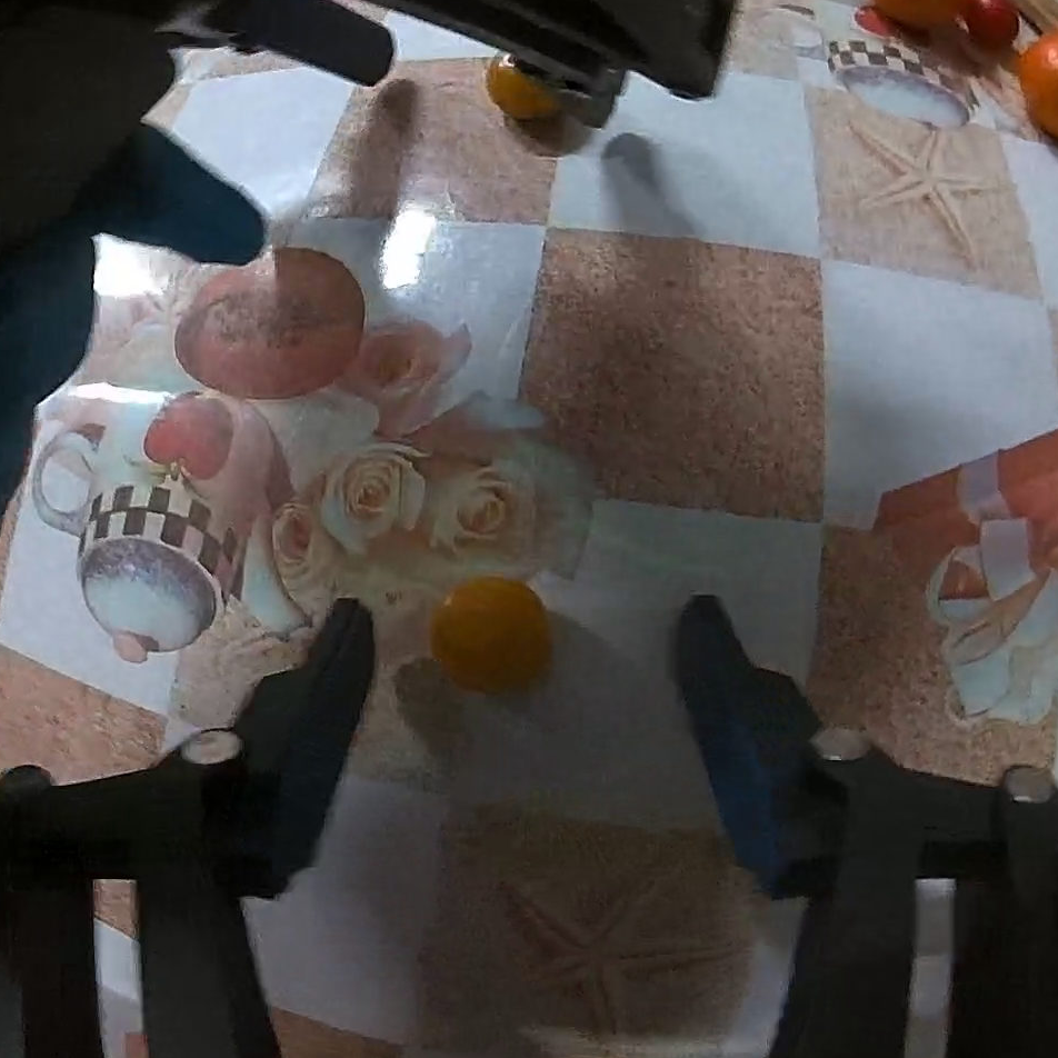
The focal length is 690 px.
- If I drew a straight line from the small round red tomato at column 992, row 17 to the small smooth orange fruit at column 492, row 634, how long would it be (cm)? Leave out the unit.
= 24.3
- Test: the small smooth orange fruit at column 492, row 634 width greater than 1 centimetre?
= Yes.
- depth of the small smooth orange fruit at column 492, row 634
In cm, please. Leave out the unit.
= 11.2
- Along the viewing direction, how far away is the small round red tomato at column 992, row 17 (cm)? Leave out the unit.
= 15.5
